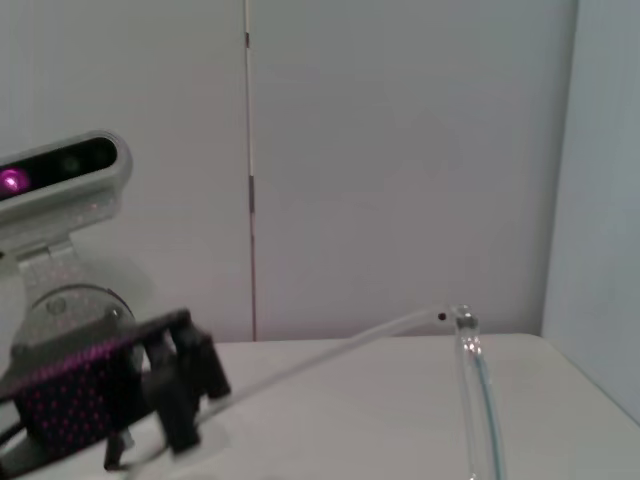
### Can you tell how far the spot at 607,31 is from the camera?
~65.2 cm.

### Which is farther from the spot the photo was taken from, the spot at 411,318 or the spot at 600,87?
The spot at 411,318.

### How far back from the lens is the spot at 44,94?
~65.3 cm.

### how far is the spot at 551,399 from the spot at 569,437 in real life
~7.0 cm.

